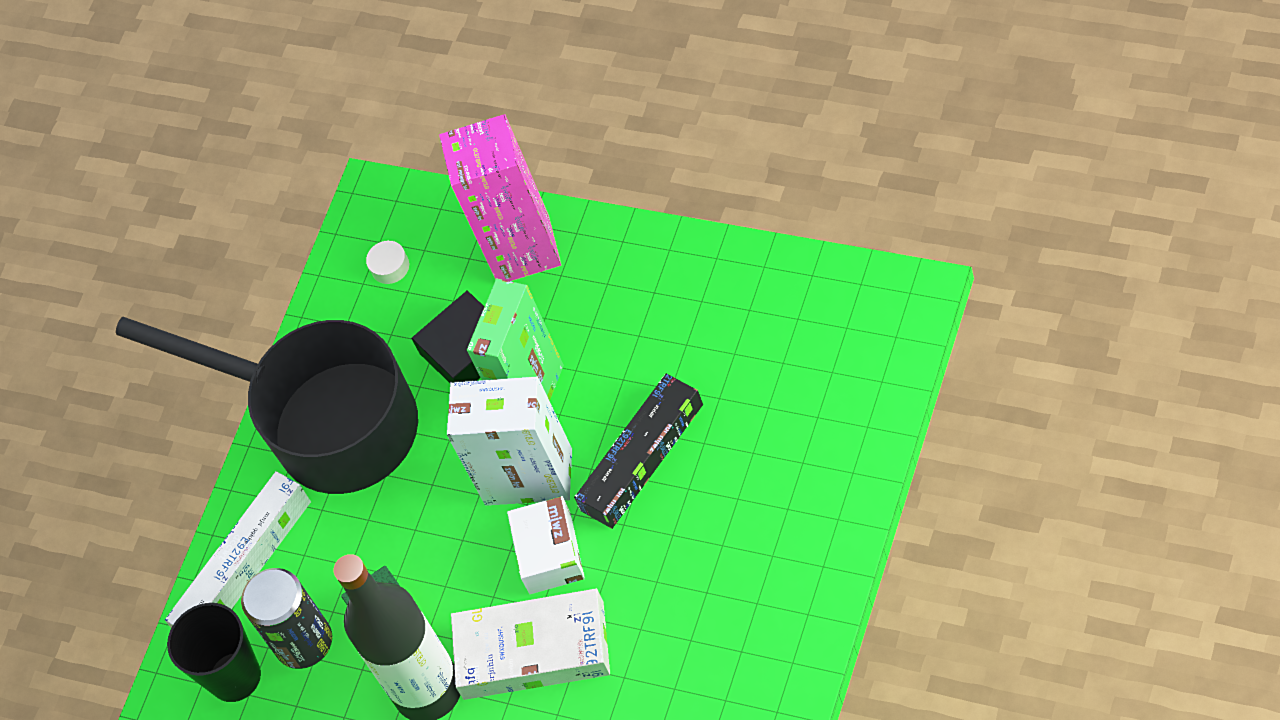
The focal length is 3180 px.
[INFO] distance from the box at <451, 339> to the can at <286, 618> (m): 0.40
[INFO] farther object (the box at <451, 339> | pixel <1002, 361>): pixel <1002, 361>
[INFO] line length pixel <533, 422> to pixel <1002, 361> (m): 1.31
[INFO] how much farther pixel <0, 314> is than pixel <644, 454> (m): 1.44
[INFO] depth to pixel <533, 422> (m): 3.30
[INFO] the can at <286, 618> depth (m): 3.30
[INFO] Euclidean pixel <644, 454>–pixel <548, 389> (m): 0.15
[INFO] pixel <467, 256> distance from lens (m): 3.62
